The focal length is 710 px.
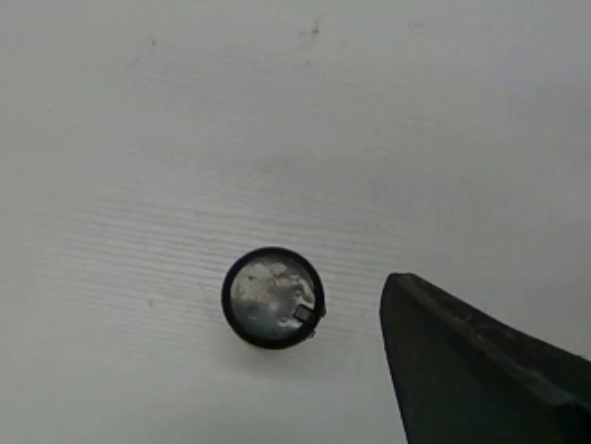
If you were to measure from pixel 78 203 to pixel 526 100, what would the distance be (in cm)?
25.8

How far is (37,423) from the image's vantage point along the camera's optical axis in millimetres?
361

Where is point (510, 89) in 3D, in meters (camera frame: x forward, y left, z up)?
(0.416, -0.119, 0.075)

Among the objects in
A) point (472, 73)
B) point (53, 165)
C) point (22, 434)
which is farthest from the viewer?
point (472, 73)

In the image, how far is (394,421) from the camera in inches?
14.77

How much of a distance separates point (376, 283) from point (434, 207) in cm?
5.3

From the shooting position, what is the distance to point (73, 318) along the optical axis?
373 millimetres

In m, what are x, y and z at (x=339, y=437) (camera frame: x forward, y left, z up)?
(0.371, -0.022, -0.110)

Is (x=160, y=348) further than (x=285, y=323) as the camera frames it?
Yes

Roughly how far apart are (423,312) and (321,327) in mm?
257

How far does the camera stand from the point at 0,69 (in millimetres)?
398

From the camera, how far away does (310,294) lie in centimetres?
28.0

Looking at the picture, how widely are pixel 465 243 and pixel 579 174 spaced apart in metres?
0.075

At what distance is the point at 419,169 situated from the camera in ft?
1.323

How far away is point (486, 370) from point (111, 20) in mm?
364

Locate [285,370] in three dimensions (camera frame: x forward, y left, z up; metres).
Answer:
(0.376, 0.006, -0.078)

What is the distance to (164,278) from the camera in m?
0.381

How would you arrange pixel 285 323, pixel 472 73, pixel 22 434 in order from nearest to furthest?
pixel 285 323, pixel 22 434, pixel 472 73

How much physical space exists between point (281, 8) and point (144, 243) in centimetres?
16.1

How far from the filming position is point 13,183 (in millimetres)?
385

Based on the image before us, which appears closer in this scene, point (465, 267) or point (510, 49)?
point (465, 267)

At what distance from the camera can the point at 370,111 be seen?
0.408m

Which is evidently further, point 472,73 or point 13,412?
point 472,73
